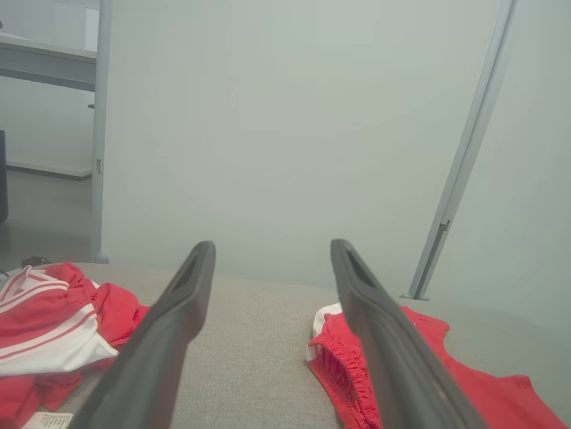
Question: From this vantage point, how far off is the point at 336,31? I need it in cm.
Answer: Approx. 72.5 cm

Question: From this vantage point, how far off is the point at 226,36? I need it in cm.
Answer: Approx. 70.0 cm

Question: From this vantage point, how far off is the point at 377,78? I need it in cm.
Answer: Approx. 76.6 cm

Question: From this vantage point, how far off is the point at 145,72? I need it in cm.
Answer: Approx. 69.8 cm

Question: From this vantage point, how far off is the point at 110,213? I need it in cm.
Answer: Approx. 77.1 cm

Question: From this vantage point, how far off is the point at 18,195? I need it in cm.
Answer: Approx. 189.8 cm

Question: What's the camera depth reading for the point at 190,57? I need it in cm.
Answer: Approx. 70.2 cm

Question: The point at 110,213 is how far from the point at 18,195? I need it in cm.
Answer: Approx. 176.4 cm

